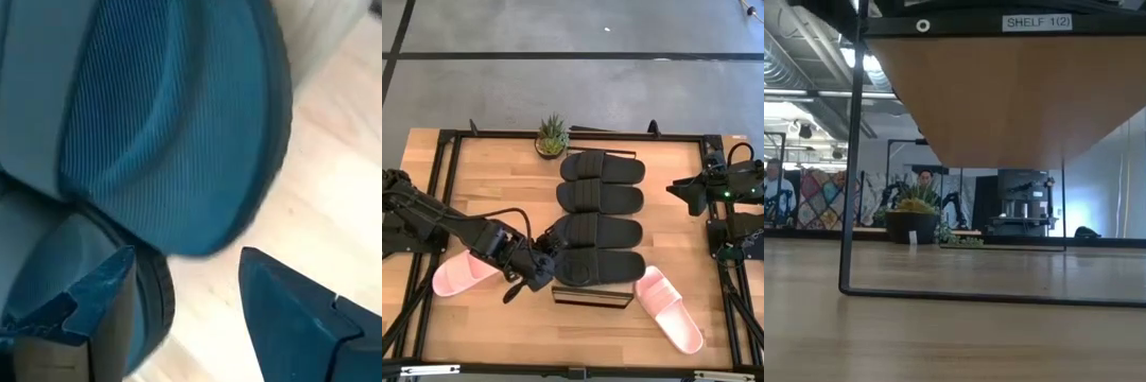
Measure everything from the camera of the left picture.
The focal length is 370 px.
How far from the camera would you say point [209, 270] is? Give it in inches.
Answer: Point [209, 270] appears at a camera distance of 12.3in.
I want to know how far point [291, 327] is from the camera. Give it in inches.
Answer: Point [291, 327] sits 2.9in from the camera.
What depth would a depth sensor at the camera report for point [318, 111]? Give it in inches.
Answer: The depth of point [318, 111] is 9.5in.
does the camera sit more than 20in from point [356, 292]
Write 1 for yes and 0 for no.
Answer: 0
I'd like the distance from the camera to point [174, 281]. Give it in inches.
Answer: Point [174, 281] sits 13.2in from the camera.
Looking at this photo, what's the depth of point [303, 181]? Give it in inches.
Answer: Looking through the camera, point [303, 181] is about 10.1in away.
